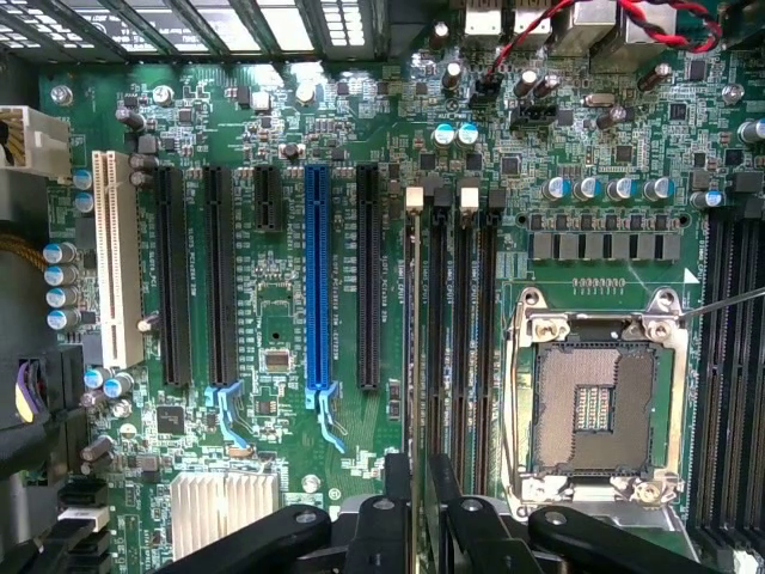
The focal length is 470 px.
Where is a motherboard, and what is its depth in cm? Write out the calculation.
Location: (323, 268)
Edges: (52, 311), (702, 293)
Apparent size = √((702 − 52)² + (311 − 293)²) = 650 px
Actual size ≈ 27.0 cm
Distance from the camera = focal length × actual size / apparent size = 470 × 27.0 / 650 = 19.5 cm
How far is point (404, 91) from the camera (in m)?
0.19
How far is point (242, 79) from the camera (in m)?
0.19
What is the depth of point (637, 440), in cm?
20.0
